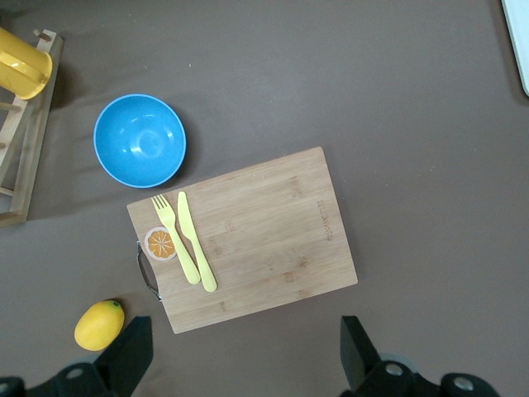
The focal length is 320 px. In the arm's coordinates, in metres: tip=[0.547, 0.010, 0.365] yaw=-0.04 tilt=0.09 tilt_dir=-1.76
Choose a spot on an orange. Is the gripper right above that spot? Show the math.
Orange: pixel (159, 243)
Spot straight below the gripper: (263, 201)
Offset right in the image: about -0.171 m
Offset up in the image: about -0.067 m
Image right, in the arm's axes = (cos(yaw), sin(yaw)) = (cos(-0.04), sin(-0.04)) = (0.999, -0.040)
Image up, in the arm's axes = (-sin(yaw), cos(yaw)) = (0.040, 0.999)
Move = offset right * image right + offset up * image up = -0.171 * (0.999, -0.040) + (-0.067) * (0.040, 0.999) = (-0.174, -0.060) m
New position = tip + move = (0.547, 0.010) + (-0.174, -0.060) = (0.373, -0.050) m
Length of the move = sqrt((-0.174)^2 + (-0.060)^2) = 0.184 m
Lined up (within 0.02 m)? 0.184 >= 0.02, so no
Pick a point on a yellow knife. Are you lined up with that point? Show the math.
Yellow knife: pixel (184, 215)
Spot straight below the gripper: (263, 201)
Offset right in the image: about -0.128 m
Offset up in the image: about -0.021 m
Image right, in the arm's axes = (cos(yaw), sin(yaw)) = (cos(-0.04), sin(-0.04)) = (0.999, -0.040)
Image up, in the arm's axes = (-sin(yaw), cos(yaw)) = (0.040, 0.999)
Move = offset right * image right + offset up * image up = -0.128 * (0.999, -0.040) + (-0.021) * (0.040, 0.999) = (-0.129, -0.016) m
New position = tip + move = (0.547, 0.010) + (-0.129, -0.016) = (0.418, -0.006) m
Length of the move = sqrt((-0.129)^2 + (-0.016)^2) = 0.130 m
Lined up (within 0.02 m)? 0.130 >= 0.02, so no
